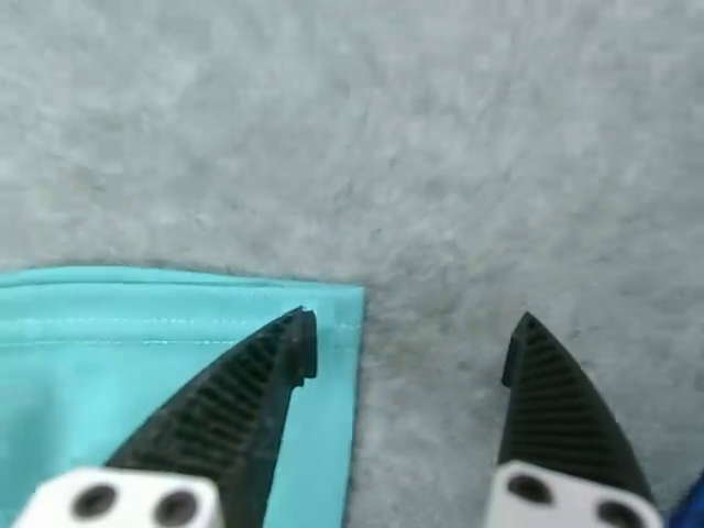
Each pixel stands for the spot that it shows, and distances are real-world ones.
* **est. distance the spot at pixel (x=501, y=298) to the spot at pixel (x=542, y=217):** 1.0 inches
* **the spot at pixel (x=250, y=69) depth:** 5.2 inches
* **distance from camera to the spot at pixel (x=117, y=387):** 5.2 inches
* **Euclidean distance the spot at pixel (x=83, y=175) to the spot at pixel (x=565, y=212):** 5.2 inches
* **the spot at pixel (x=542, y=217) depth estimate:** 5.6 inches
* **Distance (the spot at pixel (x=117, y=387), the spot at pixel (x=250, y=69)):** 3.6 inches
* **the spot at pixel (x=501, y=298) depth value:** 5.7 inches
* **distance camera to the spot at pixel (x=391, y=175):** 5.4 inches
